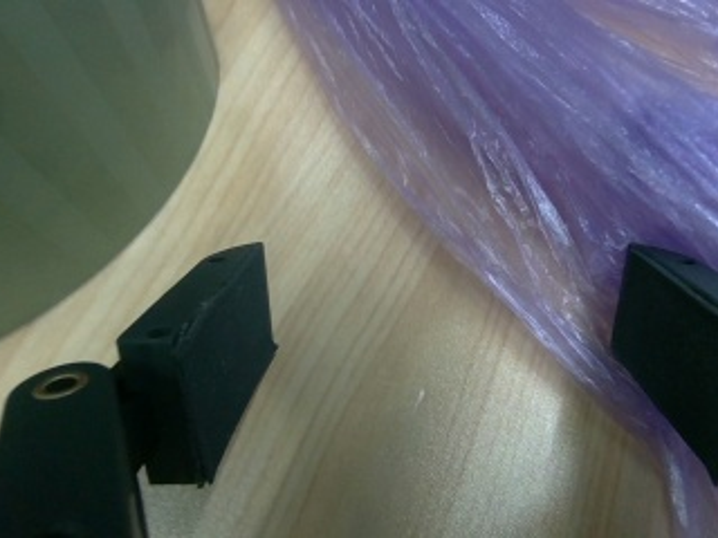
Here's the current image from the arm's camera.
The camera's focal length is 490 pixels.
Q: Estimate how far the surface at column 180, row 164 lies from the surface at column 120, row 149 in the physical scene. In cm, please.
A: Approximately 2.2 cm.
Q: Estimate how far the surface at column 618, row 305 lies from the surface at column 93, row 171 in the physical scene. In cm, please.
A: Approximately 10.7 cm.
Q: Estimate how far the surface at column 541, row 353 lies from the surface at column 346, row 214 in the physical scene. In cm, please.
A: Approximately 5.6 cm.
